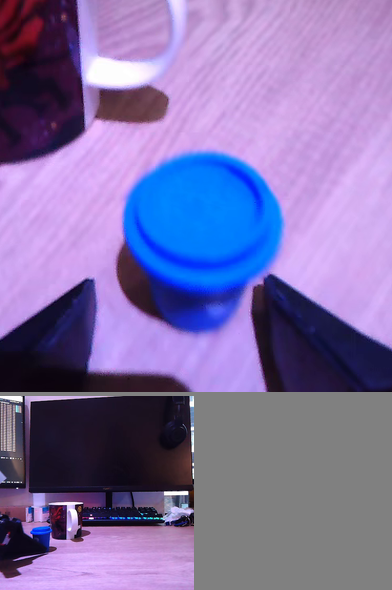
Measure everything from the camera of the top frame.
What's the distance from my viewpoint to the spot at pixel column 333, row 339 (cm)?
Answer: 9.3 centimetres
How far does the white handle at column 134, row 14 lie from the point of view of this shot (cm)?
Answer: 24.0 centimetres
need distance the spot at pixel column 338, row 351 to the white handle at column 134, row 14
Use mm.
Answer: 202 millimetres
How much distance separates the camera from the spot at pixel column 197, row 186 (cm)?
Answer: 11.3 centimetres
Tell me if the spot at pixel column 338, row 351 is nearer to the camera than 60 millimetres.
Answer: Nope
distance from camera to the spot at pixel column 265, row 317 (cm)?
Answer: 12.9 centimetres
